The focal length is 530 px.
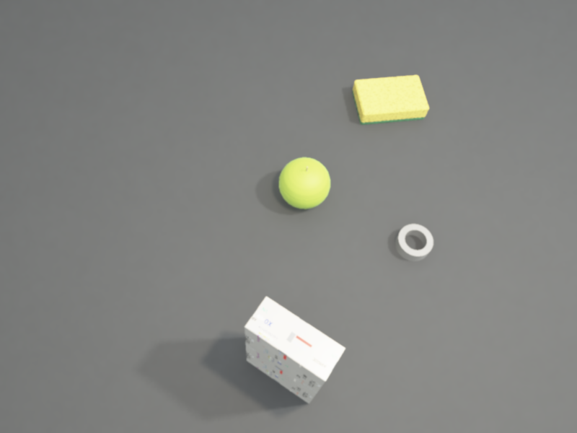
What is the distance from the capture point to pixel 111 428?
634 mm

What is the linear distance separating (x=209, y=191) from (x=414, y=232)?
1.008ft

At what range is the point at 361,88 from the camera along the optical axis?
0.854 meters

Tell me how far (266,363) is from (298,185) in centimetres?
24.6

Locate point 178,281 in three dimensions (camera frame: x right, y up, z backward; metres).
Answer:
(-0.151, -0.088, -0.721)

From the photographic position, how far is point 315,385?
547 mm

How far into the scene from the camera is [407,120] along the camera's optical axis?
0.864 m

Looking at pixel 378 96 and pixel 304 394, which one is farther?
pixel 378 96

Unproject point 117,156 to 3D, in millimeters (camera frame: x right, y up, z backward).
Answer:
(-261, 92, -804)

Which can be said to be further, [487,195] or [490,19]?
[490,19]

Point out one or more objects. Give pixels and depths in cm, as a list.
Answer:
- sponge (389, 99): 84.7 cm
- box (290, 349): 51.9 cm

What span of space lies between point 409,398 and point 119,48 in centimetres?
72.0

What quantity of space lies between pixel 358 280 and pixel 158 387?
0.300 metres

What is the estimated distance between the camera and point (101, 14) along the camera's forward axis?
93.3 cm

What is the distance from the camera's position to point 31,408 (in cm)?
63.9

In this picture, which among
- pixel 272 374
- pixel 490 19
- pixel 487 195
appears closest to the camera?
pixel 272 374

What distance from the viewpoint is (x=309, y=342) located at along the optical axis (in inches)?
20.60

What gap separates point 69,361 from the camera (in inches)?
26.20
